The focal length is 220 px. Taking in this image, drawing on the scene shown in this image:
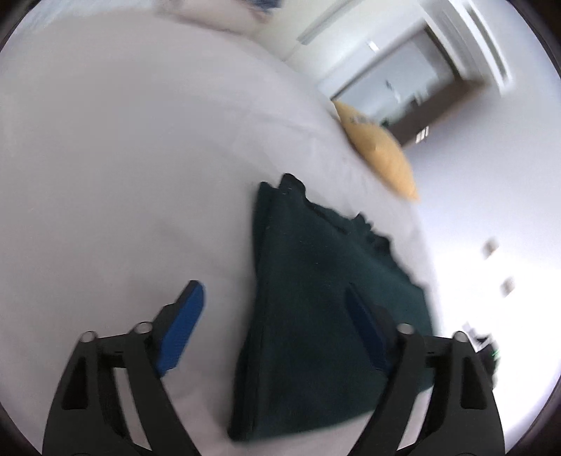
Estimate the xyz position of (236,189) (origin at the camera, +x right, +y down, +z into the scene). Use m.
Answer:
(-0.041, -0.039, 0.222)

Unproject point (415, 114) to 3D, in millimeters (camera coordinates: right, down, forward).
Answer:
(1712, -1373, 2006)

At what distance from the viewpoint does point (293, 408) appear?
12.0 centimetres

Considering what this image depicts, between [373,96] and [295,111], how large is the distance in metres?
3.459

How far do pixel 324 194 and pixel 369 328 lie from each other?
11.81 inches

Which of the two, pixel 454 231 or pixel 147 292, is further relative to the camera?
pixel 454 231

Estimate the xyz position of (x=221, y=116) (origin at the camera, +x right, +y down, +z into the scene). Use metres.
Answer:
(-0.077, -0.157, 0.275)

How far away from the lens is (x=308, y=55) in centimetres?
145.8

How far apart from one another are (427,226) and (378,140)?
141.5 cm

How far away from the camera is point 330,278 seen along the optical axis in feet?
0.726

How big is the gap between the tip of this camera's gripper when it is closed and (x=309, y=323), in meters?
0.069

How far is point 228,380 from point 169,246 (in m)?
0.103

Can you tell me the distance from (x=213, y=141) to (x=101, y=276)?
191mm

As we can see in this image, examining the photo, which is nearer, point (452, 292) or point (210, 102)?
point (210, 102)

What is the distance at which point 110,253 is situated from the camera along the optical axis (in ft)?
0.359

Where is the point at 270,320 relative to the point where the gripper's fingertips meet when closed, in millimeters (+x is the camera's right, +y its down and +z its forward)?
(-4, 35, 22)

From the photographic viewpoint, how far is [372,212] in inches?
19.34

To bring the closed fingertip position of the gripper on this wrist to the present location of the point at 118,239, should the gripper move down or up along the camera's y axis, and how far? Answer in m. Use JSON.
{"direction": "up", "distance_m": 0.027}

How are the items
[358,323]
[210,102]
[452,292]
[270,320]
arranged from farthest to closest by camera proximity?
1. [452,292]
2. [210,102]
3. [270,320]
4. [358,323]

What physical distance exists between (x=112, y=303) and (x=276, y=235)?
14.6cm

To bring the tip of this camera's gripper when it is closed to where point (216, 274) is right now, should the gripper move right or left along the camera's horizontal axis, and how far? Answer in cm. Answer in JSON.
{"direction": "left", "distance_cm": 4.5}

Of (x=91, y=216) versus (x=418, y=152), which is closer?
(x=91, y=216)

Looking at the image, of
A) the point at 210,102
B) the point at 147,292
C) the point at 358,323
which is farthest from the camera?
the point at 210,102

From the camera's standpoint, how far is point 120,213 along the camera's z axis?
0.126 meters

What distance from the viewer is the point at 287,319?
16.1 cm

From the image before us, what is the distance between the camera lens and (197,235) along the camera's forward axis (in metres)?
0.164

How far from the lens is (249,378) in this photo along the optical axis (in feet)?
0.397
